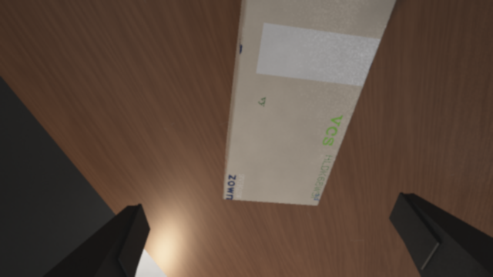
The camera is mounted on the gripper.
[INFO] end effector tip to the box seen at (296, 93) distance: 7.1 cm
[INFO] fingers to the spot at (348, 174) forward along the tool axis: 13.7 cm
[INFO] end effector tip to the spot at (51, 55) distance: 21.1 cm
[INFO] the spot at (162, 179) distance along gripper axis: 13.7 cm
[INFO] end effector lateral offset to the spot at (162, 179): left 9.2 cm
